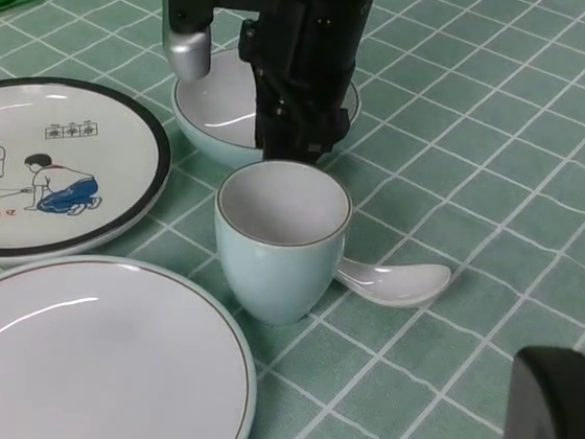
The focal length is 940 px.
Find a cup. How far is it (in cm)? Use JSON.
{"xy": [283, 203], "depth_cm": 53.5}
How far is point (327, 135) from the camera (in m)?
0.56
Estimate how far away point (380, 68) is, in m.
0.76
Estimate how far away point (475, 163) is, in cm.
66.0
